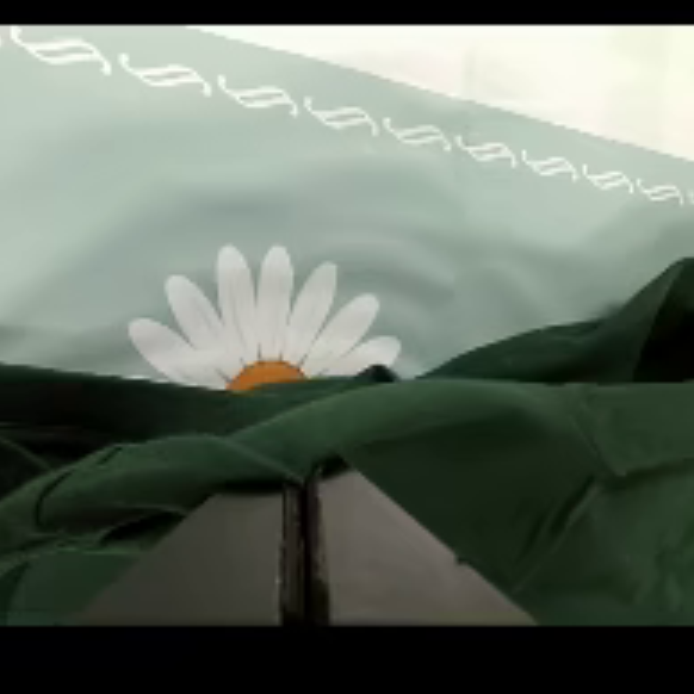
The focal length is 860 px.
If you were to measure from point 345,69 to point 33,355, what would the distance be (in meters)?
0.16

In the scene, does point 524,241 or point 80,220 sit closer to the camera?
point 80,220

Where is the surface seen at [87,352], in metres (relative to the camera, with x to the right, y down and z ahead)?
(-0.084, 0.002, 0.276)

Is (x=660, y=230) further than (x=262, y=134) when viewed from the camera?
Yes

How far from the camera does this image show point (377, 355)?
33.1 cm

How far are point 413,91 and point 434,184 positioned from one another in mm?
37

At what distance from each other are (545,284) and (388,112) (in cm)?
10.3

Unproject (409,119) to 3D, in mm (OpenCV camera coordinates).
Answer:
(25, -90, 339)

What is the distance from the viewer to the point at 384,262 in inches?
13.10

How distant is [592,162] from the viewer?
38.8cm

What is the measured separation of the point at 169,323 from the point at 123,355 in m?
0.02

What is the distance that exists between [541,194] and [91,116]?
7.61 inches

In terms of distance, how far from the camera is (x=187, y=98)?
29.3cm

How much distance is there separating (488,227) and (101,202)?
160 mm

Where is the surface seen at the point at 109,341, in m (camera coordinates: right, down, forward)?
(-0.078, -0.002, 0.279)

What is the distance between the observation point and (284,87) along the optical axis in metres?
0.31

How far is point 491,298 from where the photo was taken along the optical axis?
14.13 inches

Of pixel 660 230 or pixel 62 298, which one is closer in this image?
pixel 62 298

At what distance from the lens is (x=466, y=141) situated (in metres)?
0.35

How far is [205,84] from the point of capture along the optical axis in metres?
0.30

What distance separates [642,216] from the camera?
40.4 cm
